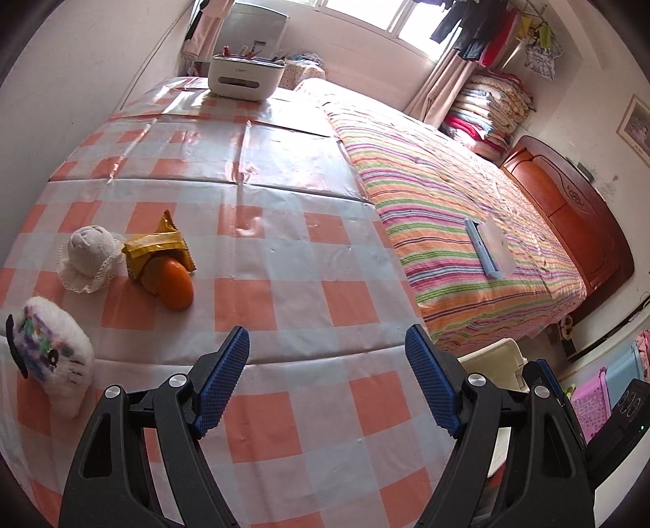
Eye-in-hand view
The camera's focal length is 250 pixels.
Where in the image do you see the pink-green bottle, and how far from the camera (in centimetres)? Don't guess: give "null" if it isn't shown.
null

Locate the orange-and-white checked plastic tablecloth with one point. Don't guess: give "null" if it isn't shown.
[284, 251]

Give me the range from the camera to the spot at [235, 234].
About 26.8 cm.

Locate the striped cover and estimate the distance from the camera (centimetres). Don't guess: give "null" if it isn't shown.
[466, 202], 61.4 cm

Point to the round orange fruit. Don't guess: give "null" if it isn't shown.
[175, 284]

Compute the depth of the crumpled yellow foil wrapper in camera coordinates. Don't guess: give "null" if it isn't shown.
About 16.9 cm.

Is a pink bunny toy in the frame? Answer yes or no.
No.

